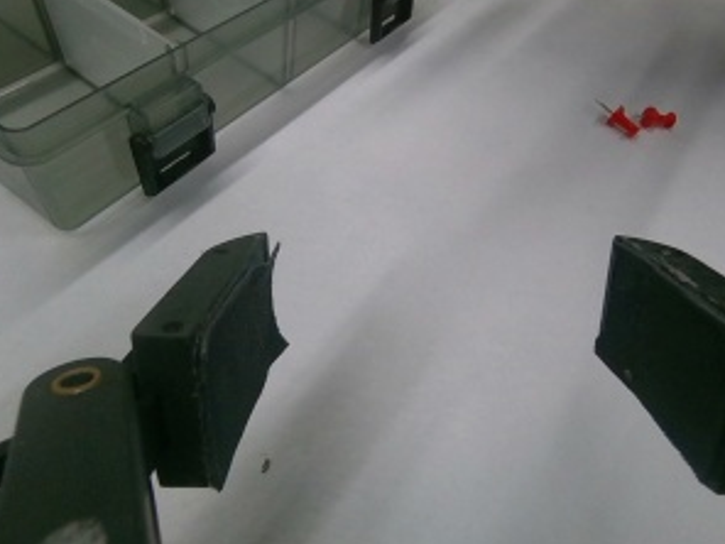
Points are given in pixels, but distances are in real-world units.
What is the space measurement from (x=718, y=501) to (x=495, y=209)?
4.38 inches

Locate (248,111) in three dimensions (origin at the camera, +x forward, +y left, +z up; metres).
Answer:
(0.196, 0.042, 0.059)

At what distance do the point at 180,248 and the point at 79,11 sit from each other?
0.080 metres

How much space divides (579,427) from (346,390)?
0.068 meters

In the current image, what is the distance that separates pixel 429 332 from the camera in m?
0.160

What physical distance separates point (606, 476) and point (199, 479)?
0.390 feet

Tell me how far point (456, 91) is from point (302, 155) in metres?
0.078

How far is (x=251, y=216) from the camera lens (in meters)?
0.172

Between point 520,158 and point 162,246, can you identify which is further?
point 520,158

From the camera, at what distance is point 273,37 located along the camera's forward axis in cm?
17.6

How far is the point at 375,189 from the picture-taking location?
187 mm

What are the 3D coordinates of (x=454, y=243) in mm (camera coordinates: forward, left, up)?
(179, -31, 10)

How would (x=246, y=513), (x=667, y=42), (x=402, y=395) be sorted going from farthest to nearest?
(x=667, y=42) > (x=402, y=395) > (x=246, y=513)

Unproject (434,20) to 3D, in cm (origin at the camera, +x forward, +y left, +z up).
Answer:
(24.9, -3.4, 11.9)

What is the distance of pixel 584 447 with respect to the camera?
148 millimetres

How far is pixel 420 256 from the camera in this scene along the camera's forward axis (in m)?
0.174

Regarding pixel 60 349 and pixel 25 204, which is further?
pixel 25 204

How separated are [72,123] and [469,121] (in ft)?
0.469

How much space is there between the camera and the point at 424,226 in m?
0.181

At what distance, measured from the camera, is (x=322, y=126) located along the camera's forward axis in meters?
0.199

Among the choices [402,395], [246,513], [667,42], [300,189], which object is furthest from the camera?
[667,42]

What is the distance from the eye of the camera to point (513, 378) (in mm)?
156

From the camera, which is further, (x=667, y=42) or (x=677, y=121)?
(x=667, y=42)
